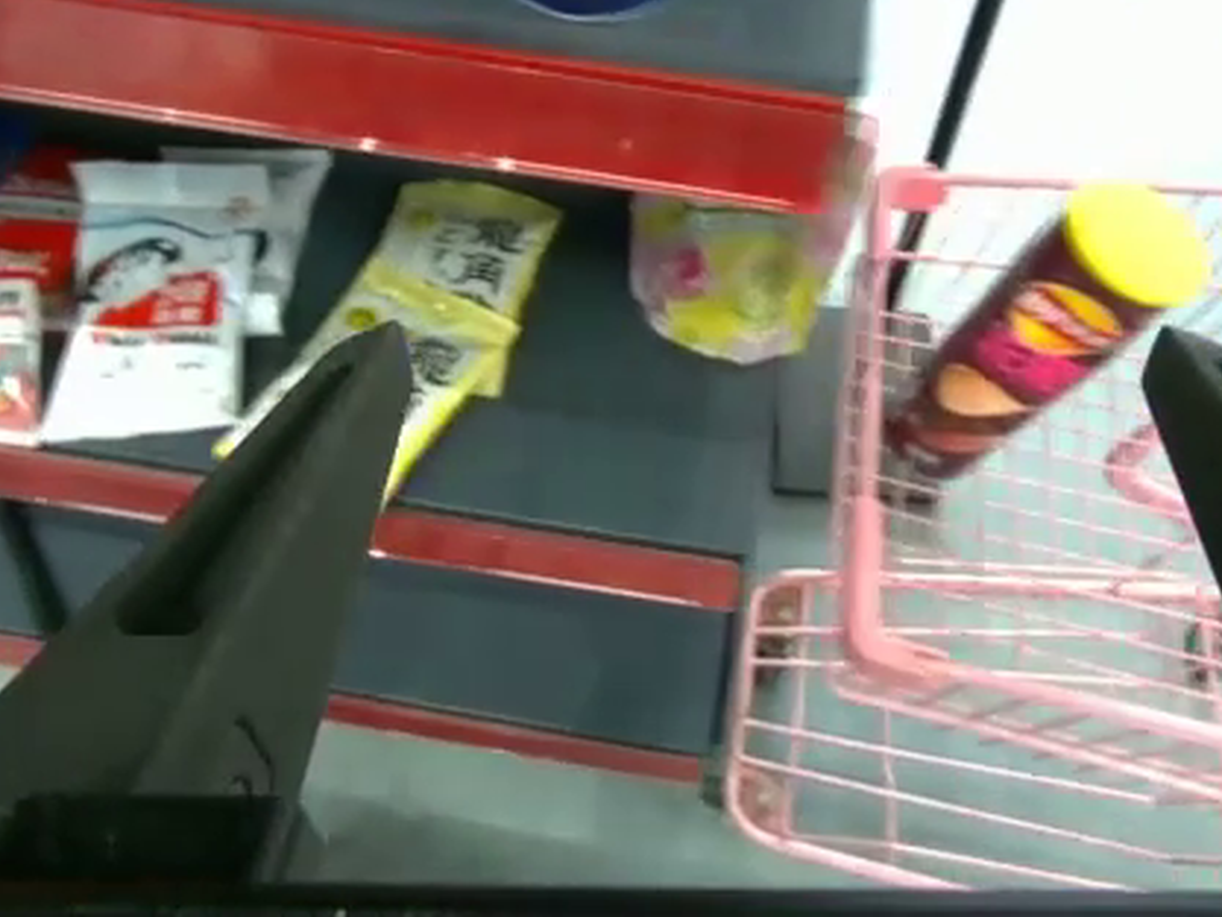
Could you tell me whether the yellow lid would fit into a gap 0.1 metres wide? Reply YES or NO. YES.
